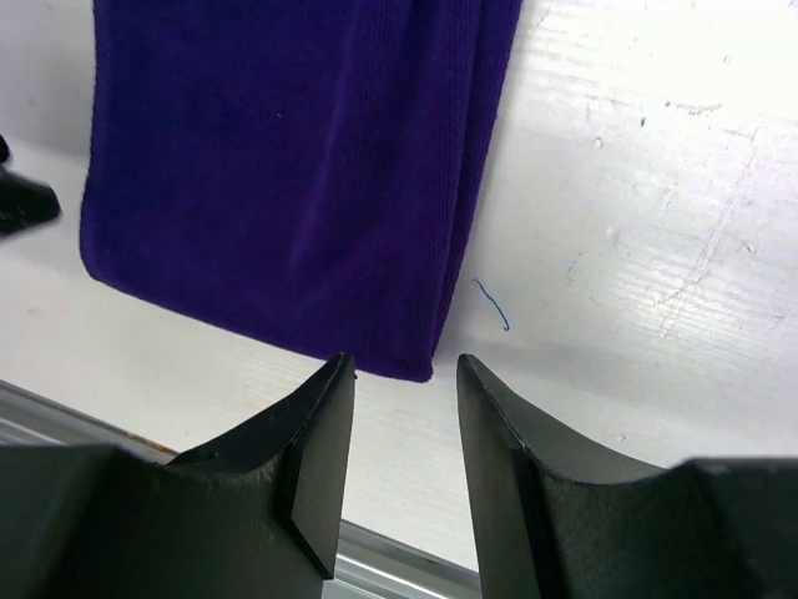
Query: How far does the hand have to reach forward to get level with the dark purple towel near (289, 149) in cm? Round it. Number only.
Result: 7
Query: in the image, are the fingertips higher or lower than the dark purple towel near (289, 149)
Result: lower
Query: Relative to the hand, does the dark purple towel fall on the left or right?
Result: left
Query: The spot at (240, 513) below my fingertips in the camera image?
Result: yes
